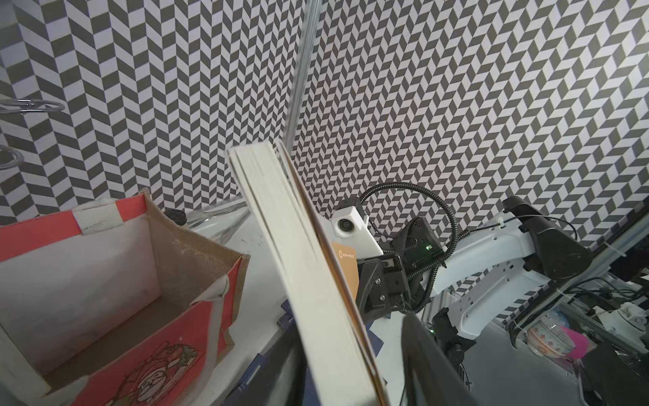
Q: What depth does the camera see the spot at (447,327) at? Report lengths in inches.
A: 19.0 inches
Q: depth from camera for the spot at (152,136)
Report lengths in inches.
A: 20.7 inches
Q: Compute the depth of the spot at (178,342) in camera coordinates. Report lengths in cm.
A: 26.9 centimetres
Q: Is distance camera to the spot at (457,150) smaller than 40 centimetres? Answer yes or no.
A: no
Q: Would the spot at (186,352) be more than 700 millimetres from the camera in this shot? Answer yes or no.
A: no
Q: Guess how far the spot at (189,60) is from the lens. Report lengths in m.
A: 0.505 metres
